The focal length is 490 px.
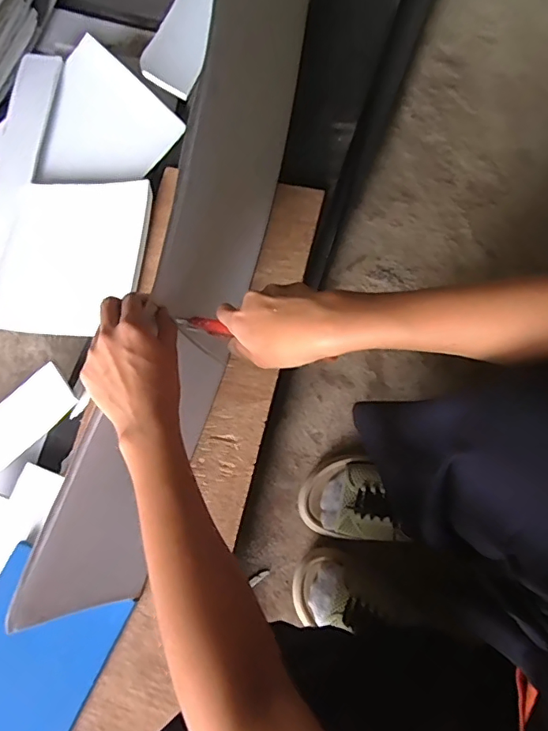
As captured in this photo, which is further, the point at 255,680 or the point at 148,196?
the point at 148,196

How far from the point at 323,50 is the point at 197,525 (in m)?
0.67

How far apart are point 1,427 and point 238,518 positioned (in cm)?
32.6

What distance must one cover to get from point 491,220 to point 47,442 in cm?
68.2

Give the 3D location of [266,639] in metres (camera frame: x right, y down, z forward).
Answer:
(-0.004, 0.166, 0.288)

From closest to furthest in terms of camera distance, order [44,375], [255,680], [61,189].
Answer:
1. [255,680]
2. [44,375]
3. [61,189]

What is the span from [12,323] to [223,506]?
37.5 cm

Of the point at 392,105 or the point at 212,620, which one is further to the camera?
the point at 392,105

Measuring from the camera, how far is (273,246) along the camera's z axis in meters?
0.64

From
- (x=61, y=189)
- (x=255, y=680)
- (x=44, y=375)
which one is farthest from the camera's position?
(x=61, y=189)

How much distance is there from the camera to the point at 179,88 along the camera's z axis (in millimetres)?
701

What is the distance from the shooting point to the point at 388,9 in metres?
0.72

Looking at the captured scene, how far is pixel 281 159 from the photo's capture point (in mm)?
665

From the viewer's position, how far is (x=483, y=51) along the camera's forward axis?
787mm

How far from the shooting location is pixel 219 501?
0.57 meters

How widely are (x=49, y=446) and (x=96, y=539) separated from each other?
16.9 cm

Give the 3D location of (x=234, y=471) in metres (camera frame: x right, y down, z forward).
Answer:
(-0.046, 0.126, 0.574)

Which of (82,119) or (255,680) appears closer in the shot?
(255,680)

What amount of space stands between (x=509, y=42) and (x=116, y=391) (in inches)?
33.07

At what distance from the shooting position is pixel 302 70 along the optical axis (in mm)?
699

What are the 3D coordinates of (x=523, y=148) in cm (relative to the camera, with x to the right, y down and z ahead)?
(37.0, -31.9, 72.9)

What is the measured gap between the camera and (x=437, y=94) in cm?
76.9

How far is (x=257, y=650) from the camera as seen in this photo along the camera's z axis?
27.6 centimetres
